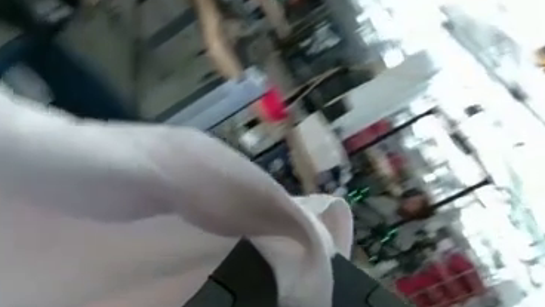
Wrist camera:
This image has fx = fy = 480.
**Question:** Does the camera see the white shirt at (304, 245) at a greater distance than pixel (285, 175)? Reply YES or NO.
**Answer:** NO.

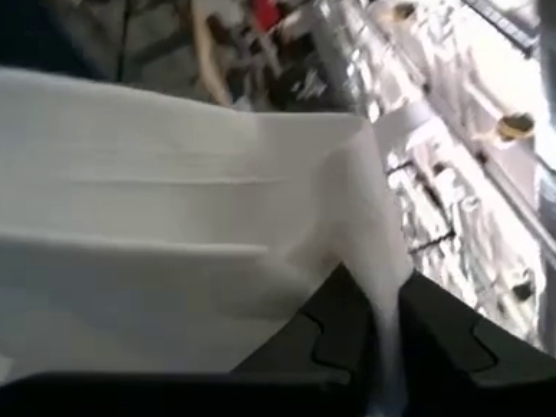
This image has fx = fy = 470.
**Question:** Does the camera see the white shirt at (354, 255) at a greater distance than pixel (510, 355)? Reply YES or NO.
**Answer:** YES.

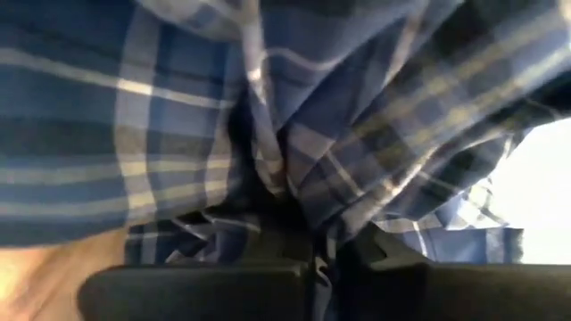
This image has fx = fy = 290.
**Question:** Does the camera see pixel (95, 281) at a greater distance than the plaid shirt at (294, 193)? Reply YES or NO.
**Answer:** NO.

